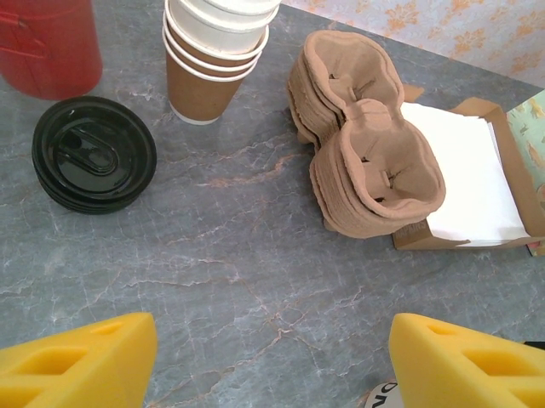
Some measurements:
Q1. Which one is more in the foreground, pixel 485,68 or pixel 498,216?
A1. pixel 498,216

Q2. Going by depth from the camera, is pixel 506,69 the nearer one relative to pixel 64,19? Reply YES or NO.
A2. NO

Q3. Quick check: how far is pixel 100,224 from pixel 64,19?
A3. 0.168 metres

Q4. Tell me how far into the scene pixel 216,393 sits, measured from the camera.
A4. 0.285 metres

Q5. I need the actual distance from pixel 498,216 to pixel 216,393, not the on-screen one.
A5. 0.412 metres

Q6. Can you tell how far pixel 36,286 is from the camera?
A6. 0.267 metres

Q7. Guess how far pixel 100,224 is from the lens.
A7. 0.301 metres

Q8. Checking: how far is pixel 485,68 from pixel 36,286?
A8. 0.778 metres

